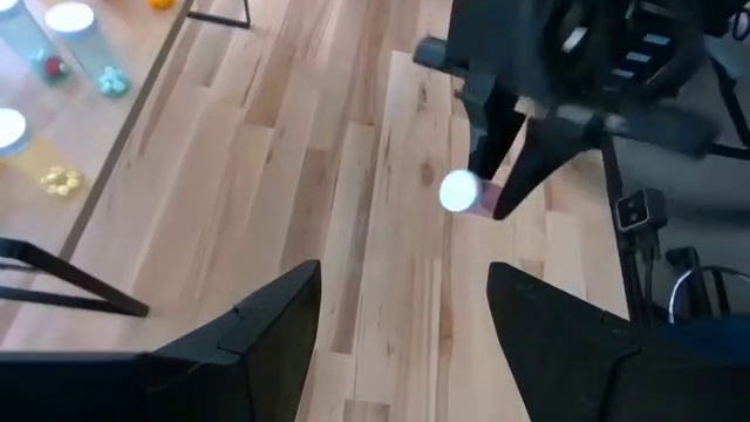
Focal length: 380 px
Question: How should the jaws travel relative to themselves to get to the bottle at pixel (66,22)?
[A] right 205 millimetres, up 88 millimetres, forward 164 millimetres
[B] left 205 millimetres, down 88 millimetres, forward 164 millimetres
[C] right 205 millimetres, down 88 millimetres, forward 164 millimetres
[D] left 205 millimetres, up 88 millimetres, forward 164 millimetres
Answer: [D] left 205 millimetres, up 88 millimetres, forward 164 millimetres

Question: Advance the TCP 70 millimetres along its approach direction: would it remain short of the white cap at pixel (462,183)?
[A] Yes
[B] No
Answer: [A] Yes

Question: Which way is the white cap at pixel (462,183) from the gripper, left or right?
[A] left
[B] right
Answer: [B] right

